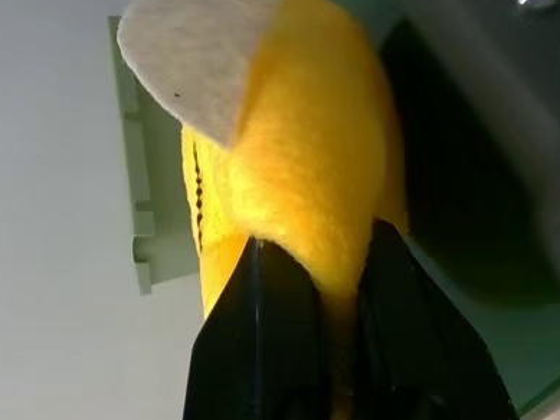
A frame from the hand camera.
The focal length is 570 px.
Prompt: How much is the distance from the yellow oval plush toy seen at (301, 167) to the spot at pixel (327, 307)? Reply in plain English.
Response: Straight line: 1.8 cm.

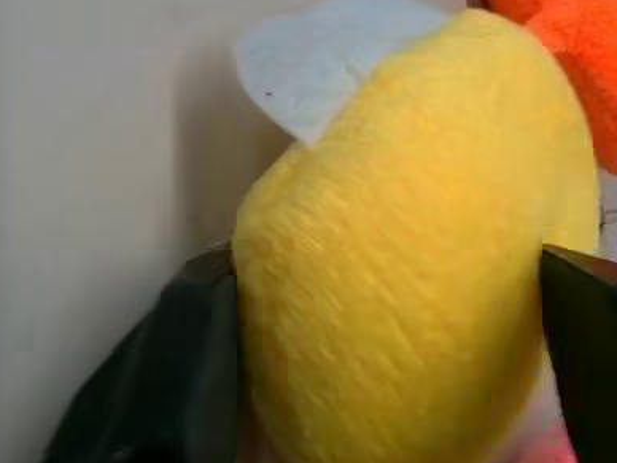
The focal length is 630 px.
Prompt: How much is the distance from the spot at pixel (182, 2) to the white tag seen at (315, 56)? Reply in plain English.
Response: Straight line: 2.7 cm.

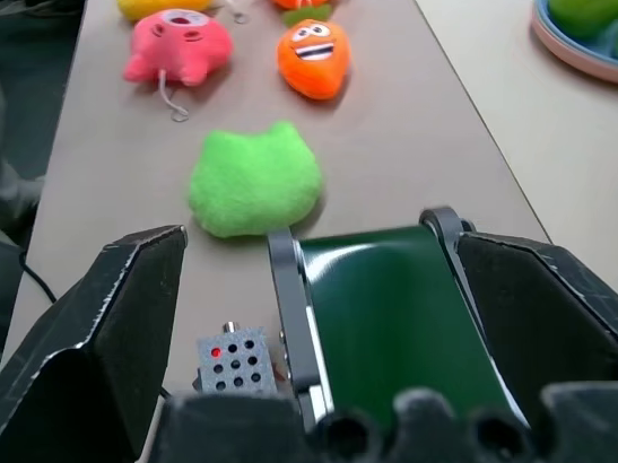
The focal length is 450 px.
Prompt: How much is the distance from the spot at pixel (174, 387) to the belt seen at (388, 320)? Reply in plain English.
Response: Straight line: 13.3 cm.

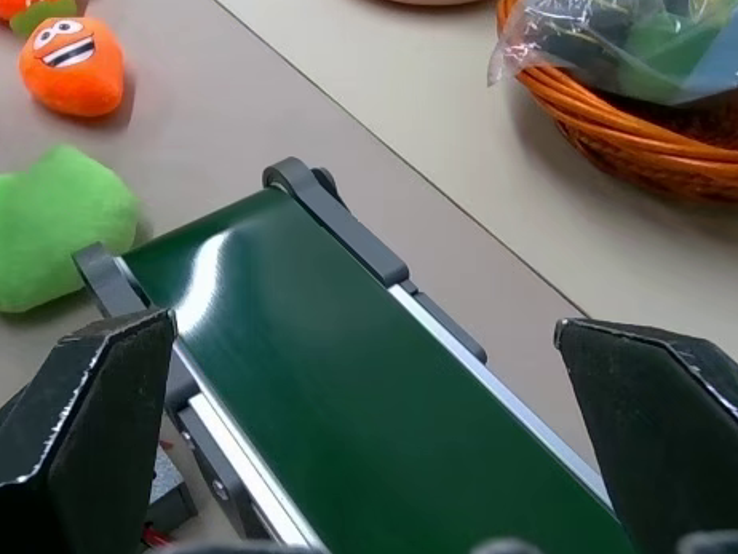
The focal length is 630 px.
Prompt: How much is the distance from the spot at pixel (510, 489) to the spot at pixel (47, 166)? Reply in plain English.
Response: Straight line: 28.1 cm.

